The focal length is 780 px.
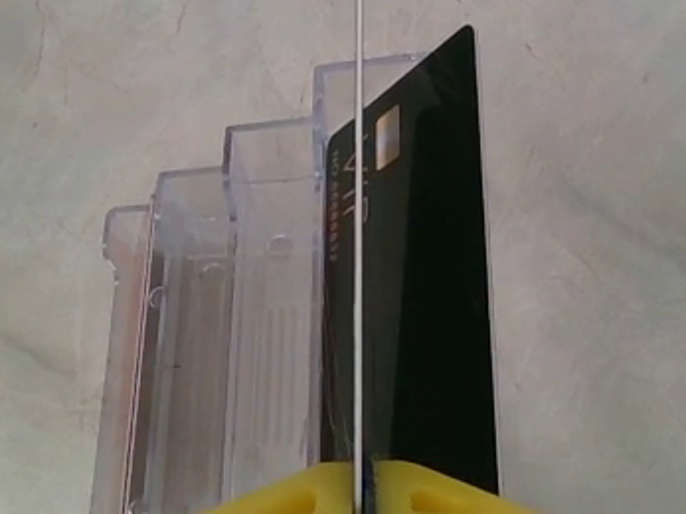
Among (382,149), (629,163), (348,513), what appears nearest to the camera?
(348,513)

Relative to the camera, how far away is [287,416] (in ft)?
0.73

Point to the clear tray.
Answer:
[192,329]

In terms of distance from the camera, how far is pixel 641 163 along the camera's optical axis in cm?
22.7

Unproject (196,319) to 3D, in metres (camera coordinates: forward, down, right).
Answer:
(0.237, 0.019, -0.044)

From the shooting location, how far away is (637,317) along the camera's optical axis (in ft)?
0.70

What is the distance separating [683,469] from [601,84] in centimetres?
11.4

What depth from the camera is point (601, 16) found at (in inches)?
9.58

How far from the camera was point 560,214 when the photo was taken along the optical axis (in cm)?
22.7

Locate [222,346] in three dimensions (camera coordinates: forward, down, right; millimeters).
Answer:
(234, 27, -36)

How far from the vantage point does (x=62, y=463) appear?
0.23 m

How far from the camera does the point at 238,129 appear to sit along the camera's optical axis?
0.25 meters

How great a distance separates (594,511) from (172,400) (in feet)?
0.40

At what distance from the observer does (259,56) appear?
0.26m

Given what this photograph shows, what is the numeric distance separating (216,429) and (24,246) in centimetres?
9.1

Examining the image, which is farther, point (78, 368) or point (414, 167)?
point (78, 368)

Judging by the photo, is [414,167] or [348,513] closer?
[348,513]

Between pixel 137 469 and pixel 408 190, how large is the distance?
13.9 cm
